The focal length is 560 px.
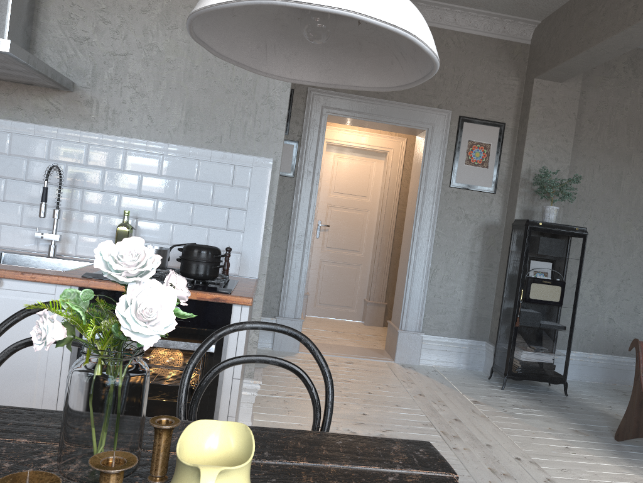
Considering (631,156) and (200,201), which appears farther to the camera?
(631,156)

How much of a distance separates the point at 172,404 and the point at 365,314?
4817 millimetres

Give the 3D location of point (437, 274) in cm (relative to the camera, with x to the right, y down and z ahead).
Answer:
(87, 31, 527)

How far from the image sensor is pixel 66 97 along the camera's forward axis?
294cm

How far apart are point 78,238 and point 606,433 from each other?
3673mm

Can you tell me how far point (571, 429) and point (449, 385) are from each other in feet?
3.46

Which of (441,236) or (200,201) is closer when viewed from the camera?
(200,201)

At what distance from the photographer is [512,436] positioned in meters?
3.59

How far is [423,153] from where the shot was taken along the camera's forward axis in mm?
5209

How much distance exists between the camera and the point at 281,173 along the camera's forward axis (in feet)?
16.5

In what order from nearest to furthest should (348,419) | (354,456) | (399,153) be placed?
(354,456) < (348,419) < (399,153)

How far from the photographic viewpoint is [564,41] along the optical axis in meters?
4.61

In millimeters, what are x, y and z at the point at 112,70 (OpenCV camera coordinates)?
(-1242, -907, 2958)

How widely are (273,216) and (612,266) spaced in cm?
388

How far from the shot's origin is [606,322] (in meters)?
5.50

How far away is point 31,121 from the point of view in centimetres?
292

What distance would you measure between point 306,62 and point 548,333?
170 inches

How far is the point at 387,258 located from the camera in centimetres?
704

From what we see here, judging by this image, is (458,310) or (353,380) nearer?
(353,380)

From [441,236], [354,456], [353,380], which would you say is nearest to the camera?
[354,456]

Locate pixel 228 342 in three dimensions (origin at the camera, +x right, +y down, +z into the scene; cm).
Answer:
(-50, 43, 236)

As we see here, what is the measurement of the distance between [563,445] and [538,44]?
137 inches

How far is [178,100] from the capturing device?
3.01 m
